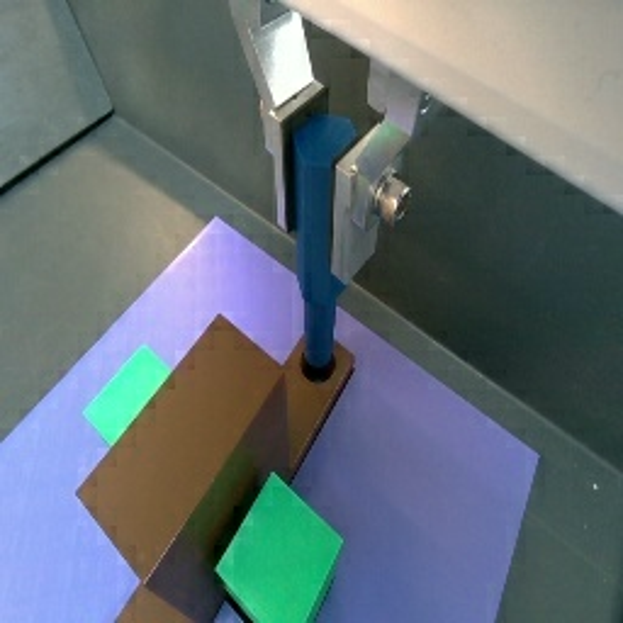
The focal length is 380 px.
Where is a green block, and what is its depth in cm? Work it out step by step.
Location: (281, 565)
Opposite edges: (239, 533), (327, 585)
Apparent size = sqrt((327 - 239)^2 + (585 - 533)^2) = 102 px
Actual size ≈ 3.1 cm
Distance = focal length * actual size / apparent size = 380 * 3.1 / 102 = 11.5 cm
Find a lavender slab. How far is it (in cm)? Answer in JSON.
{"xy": [427, 497], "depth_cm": 18.4}
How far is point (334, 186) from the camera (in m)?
0.123
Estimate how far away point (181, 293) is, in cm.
24.1
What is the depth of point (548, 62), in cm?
6.0
